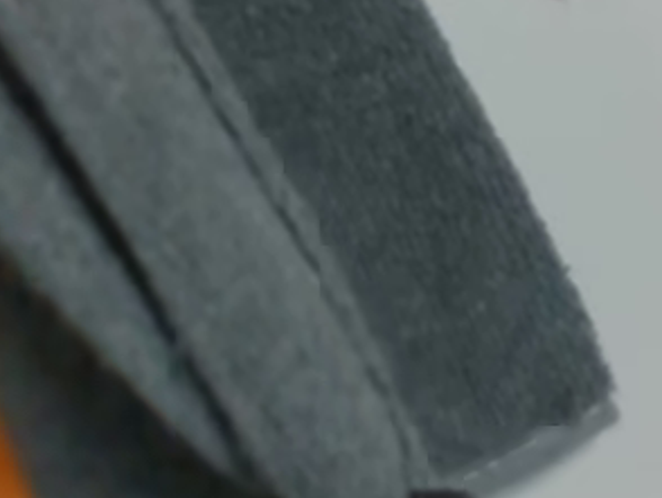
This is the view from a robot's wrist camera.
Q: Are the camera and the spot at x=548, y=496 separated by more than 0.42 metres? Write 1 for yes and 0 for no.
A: 0
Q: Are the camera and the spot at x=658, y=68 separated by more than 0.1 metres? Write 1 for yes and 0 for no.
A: 1
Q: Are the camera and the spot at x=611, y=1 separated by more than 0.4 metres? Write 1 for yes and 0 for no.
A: 0
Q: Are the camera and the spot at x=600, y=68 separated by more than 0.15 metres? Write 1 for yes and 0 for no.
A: 1
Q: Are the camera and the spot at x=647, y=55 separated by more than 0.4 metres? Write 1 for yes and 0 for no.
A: 0
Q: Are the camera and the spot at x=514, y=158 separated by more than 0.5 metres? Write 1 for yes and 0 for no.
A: 0
